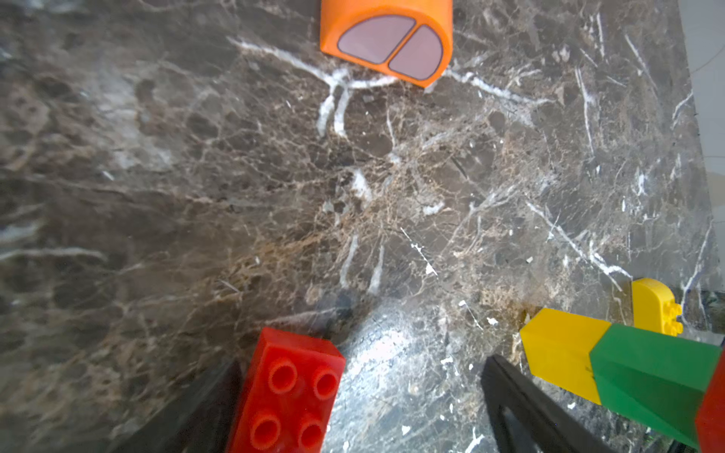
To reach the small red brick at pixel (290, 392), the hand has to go left.
